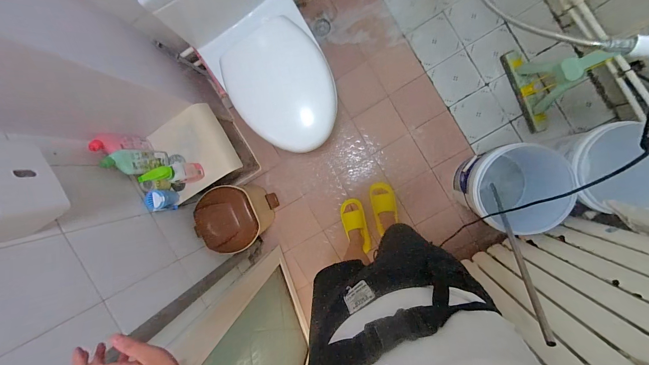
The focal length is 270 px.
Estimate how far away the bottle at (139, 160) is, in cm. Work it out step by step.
Edge pixels: (100, 163), (169, 162)
Physical size ≈ 25.6 cm
Size in the image = √((169 − 100)² + (163 − 162)²) = 69 px
Depth = focal length × physical size ÷ size in the image = 270 × 25.6 ÷ 69 = 100.2 cm
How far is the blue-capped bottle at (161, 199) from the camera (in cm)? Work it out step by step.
Edge pixels: (144, 200), (179, 200)
Physical size ≈ 13.5 cm
Size in the image = 179 − 144 = 35 px
Depth = focal length × physical size ÷ size in the image = 270 × 13.5 ÷ 35 = 104.1 cm
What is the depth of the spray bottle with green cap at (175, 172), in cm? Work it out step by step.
Edge pixels: (139, 176), (204, 176)
Physical size ≈ 23.8 cm
Size in the image = 204 − 139 = 65 px
Depth = focal length × physical size ÷ size in the image = 270 × 23.8 ÷ 65 = 98.9 cm
